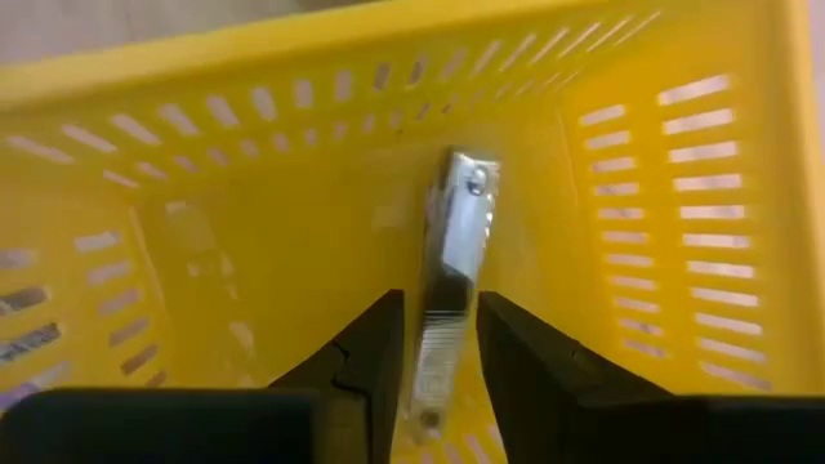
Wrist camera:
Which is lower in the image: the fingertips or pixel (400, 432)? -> Pixel (400, 432).
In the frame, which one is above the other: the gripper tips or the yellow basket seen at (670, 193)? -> The yellow basket seen at (670, 193).
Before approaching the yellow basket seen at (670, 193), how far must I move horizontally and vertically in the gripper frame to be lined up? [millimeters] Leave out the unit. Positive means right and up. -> [57, 28]
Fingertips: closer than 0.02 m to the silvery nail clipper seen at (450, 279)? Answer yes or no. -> Yes.
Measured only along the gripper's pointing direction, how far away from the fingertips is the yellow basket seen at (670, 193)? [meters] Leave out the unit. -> 0.009
